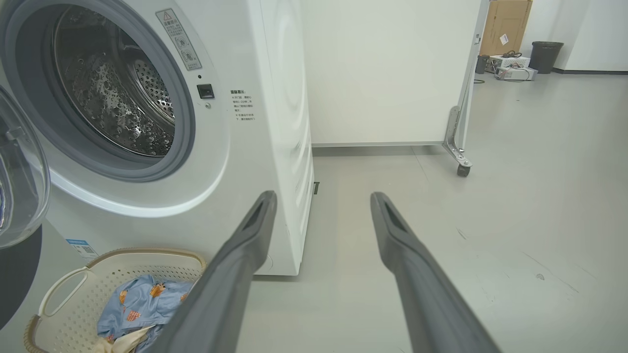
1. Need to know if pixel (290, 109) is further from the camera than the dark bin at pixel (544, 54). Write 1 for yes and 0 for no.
0
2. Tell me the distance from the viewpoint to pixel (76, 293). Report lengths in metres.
0.453
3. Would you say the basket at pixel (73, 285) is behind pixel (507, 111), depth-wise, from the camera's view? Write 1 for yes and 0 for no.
0
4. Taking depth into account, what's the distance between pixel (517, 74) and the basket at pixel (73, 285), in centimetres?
302.1
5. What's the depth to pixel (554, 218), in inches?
27.1
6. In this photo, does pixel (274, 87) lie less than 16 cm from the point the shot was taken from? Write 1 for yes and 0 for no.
0
